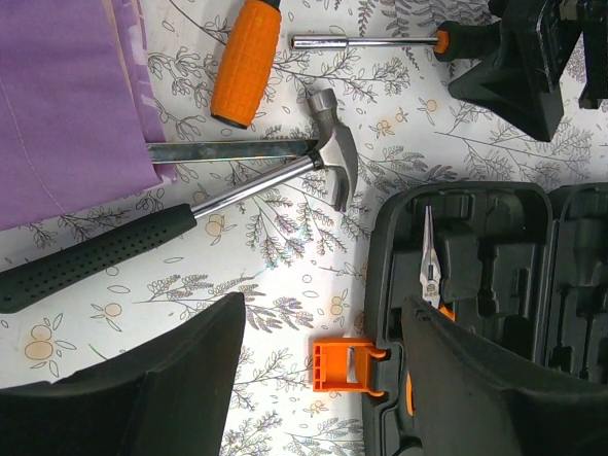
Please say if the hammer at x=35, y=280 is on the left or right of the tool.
left
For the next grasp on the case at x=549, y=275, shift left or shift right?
right
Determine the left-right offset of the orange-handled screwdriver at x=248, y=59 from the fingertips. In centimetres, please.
3.9 to the left
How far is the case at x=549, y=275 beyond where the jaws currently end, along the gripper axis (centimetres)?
10.2
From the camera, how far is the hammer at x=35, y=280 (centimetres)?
19.8
